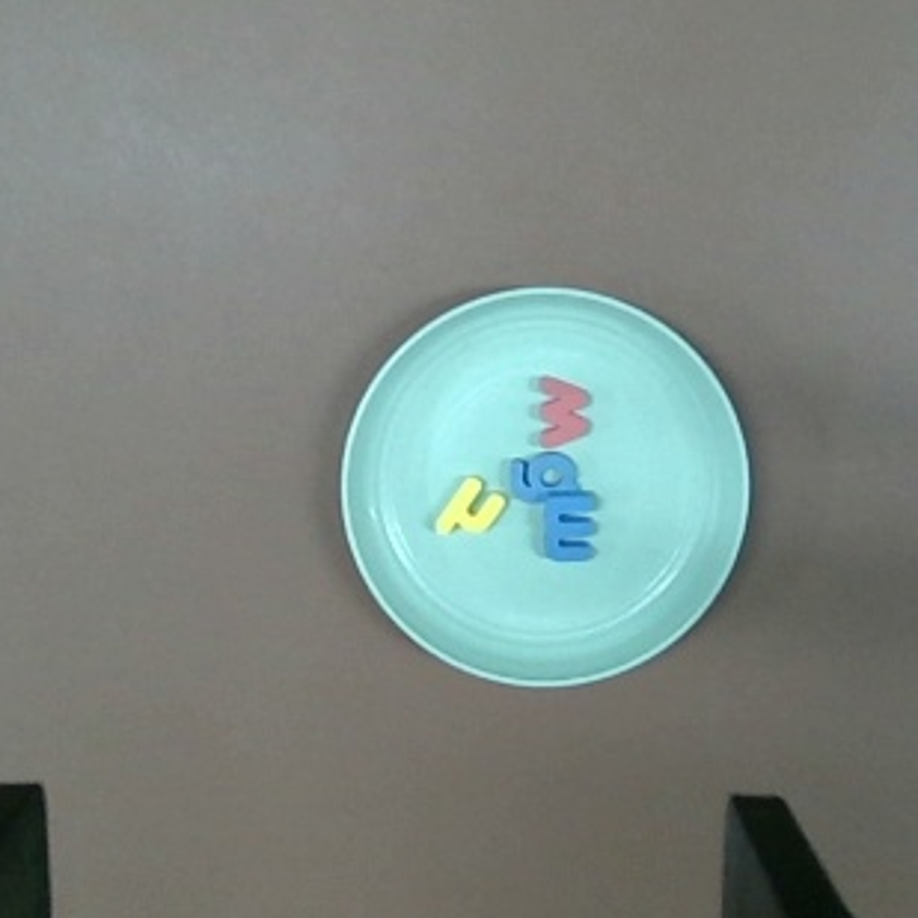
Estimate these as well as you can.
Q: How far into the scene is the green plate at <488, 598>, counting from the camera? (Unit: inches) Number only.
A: 23.4
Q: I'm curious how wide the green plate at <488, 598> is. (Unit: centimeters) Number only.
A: 19.9
